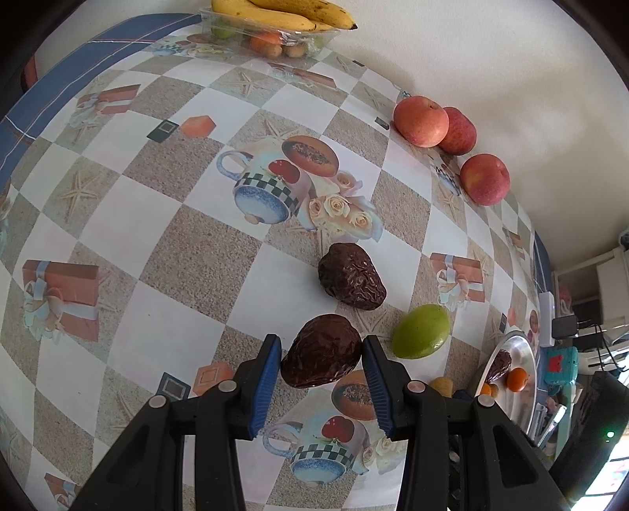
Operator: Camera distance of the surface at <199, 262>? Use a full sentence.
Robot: The surface at <199, 262> appears at a camera distance of 5.5 in.
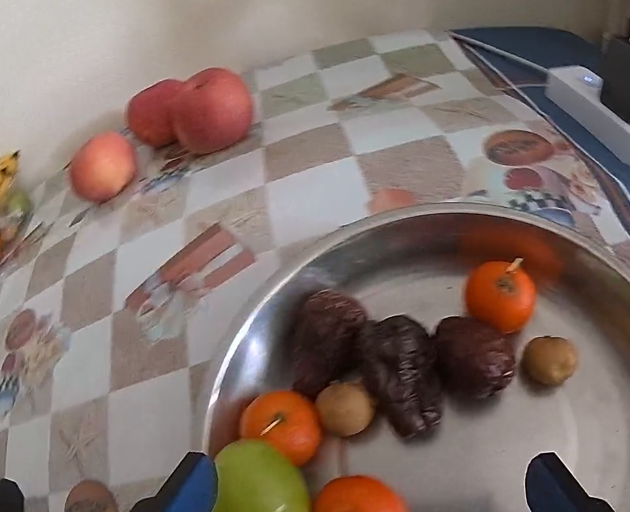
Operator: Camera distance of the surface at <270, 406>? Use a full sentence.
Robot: The surface at <270, 406> appears at a camera distance of 6.4 in.
